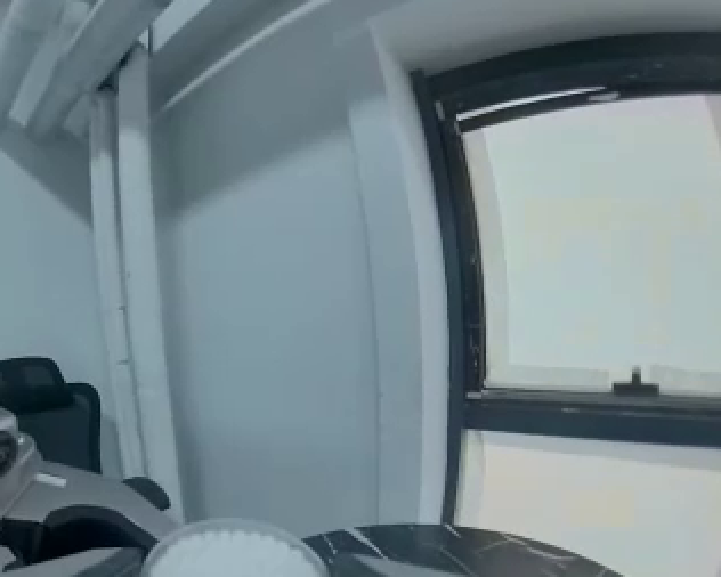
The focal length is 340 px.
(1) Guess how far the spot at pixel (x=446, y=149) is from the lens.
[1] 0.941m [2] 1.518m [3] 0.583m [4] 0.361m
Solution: 1
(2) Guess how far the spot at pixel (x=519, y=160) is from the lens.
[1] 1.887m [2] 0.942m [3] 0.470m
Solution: 2
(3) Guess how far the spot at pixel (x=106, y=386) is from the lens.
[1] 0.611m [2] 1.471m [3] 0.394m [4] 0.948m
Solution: 4
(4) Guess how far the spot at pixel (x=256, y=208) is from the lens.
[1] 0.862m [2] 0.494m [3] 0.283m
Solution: 1
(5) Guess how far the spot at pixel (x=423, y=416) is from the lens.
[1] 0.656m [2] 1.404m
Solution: 1
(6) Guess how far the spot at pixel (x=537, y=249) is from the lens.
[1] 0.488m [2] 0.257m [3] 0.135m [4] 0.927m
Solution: 4
